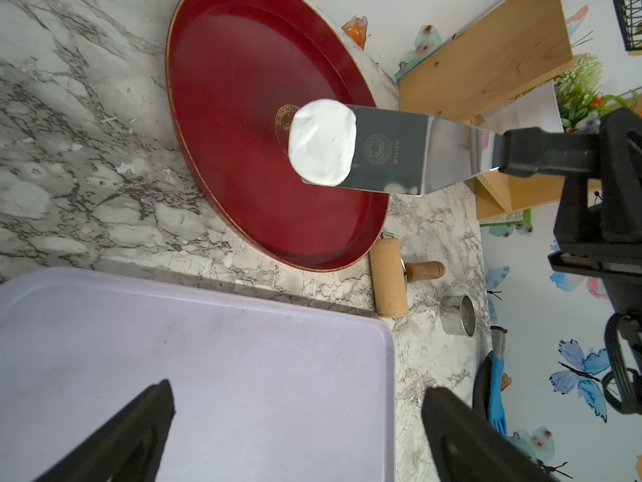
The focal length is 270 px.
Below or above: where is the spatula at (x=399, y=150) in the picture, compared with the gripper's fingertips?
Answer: above
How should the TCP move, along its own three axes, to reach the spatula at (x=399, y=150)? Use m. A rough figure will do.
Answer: right: 0.07m, then up: 0.06m, then forward: 0.13m
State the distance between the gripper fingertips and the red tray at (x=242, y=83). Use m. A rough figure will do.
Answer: 0.28m
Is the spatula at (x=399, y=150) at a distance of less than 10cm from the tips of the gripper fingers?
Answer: no
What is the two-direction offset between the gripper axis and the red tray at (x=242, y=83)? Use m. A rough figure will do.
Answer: left: 0.06m, then up: 0.10m
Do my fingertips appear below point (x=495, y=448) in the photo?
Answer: no
